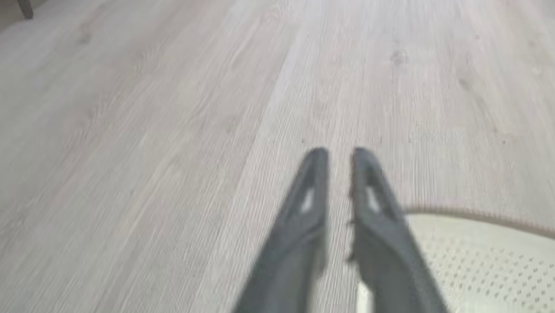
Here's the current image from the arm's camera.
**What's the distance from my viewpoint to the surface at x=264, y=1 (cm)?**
113.6 cm

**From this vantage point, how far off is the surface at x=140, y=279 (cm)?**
60.2 cm

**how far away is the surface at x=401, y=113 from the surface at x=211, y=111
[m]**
0.385 m

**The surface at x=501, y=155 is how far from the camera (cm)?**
75.1 cm

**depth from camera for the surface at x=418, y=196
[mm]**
679 mm

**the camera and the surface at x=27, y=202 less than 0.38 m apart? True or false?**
false

